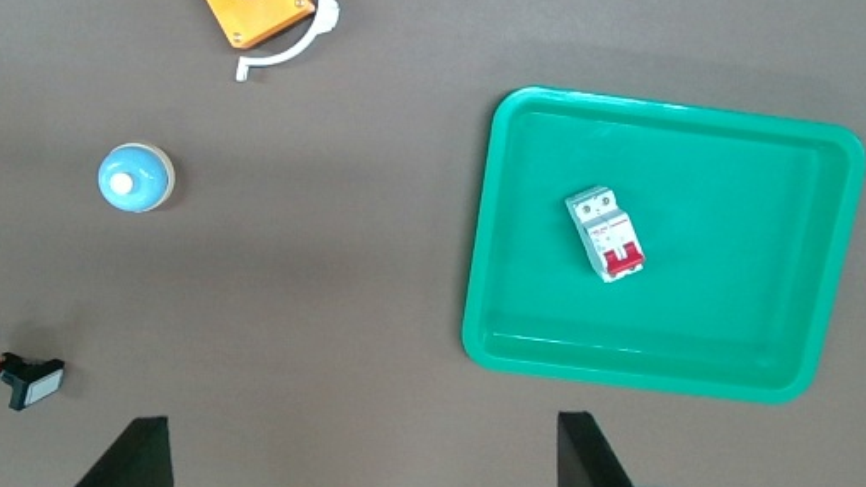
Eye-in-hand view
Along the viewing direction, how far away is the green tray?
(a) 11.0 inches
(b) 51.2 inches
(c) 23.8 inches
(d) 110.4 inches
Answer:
c
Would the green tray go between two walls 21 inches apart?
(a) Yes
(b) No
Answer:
a
